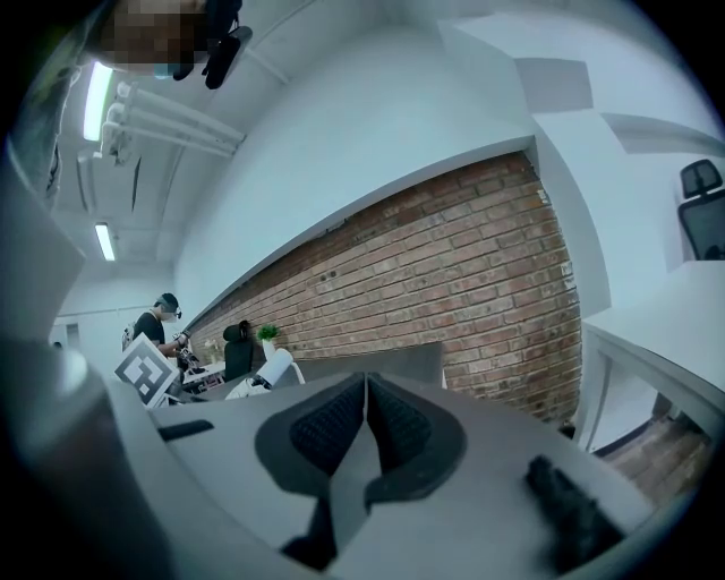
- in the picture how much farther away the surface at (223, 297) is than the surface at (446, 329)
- 0.751 m.
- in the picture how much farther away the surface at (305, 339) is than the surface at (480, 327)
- 0.412 m.
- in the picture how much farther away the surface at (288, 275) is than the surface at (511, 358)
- 0.502 m.
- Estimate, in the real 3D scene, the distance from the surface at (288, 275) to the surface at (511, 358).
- Close to 1.282 m.
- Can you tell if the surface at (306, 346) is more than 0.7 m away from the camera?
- yes
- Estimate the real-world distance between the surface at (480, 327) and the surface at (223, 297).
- approx 2.057 m
